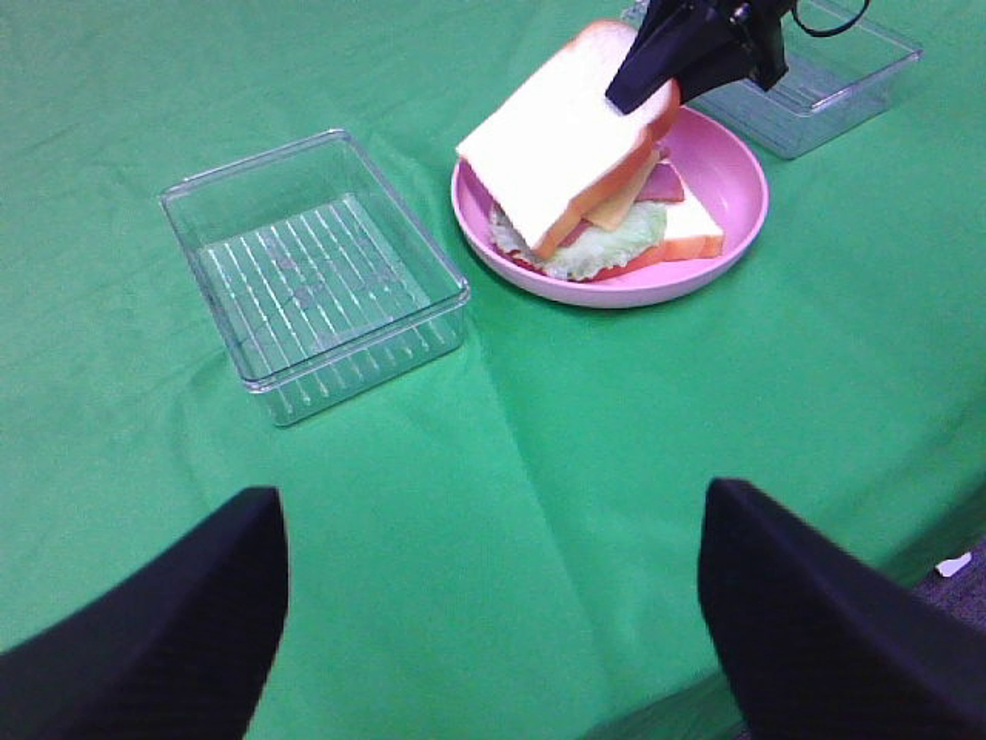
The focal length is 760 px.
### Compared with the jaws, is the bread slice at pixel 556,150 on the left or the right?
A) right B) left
A) right

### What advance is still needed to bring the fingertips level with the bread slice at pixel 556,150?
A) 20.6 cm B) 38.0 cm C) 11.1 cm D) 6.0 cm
B) 38.0 cm

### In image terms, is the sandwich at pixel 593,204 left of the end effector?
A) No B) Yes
A) No

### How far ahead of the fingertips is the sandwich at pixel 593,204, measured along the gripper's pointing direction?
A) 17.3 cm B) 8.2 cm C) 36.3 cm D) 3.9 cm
C) 36.3 cm

